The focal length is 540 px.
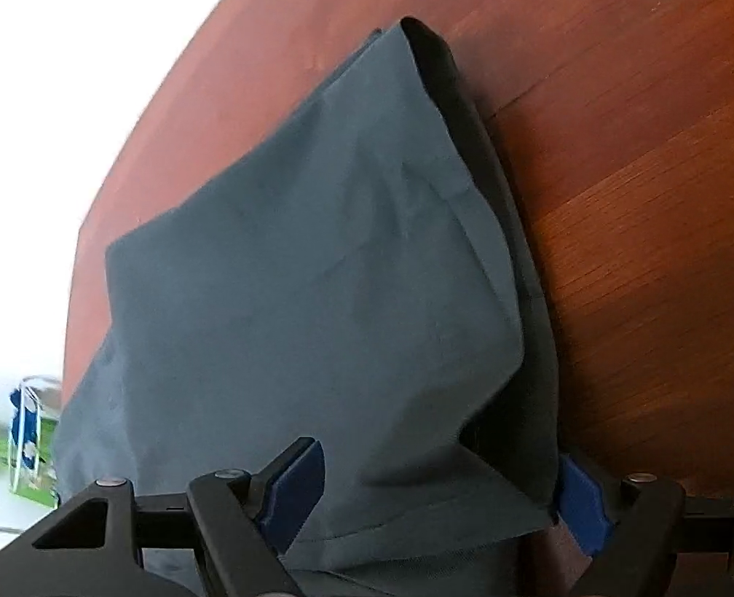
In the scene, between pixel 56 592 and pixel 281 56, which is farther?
pixel 281 56

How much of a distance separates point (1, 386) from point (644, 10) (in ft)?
5.89

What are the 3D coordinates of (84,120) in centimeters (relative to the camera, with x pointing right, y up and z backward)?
(-45.3, 27.7, -73.8)

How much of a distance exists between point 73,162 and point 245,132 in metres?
0.62

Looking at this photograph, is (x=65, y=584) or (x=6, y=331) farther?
(x=6, y=331)

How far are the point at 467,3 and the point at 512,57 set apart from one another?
1.97 inches

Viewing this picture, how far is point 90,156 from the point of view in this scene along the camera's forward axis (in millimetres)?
805

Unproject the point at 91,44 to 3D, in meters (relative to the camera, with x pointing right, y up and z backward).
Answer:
(-0.400, 0.353, -0.633)

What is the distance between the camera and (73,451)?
45.8 cm

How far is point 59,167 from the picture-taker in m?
0.80

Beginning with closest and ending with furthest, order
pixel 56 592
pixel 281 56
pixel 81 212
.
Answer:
pixel 56 592 < pixel 281 56 < pixel 81 212

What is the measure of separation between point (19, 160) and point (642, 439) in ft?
3.17

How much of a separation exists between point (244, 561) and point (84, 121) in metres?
0.86

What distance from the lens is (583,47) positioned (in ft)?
0.54

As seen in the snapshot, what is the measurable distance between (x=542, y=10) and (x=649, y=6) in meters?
0.05

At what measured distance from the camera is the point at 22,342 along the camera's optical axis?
122.6cm

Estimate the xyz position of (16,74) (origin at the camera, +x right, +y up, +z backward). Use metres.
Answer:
(-0.532, 0.327, -0.629)

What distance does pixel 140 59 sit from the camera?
67.8cm

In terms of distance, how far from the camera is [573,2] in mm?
171

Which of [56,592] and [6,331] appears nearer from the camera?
[56,592]

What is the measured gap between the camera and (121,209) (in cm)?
60.8

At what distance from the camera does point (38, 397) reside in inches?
51.55

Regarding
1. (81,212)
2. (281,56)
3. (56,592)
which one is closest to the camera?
(56,592)
